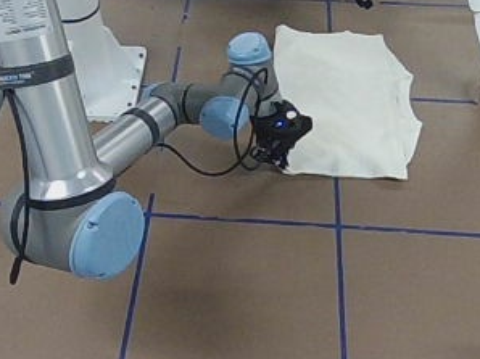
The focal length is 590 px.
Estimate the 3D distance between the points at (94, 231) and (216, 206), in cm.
57.0
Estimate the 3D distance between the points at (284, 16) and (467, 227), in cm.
80.2
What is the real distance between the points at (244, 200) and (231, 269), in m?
0.17
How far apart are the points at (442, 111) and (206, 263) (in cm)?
71.2
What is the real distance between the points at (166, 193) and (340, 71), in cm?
57.8
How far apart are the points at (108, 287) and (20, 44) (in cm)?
59.6
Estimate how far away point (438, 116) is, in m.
1.44
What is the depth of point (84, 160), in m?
0.73
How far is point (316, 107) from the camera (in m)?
1.43
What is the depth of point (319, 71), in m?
1.50
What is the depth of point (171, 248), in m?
1.21
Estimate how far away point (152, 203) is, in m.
1.27
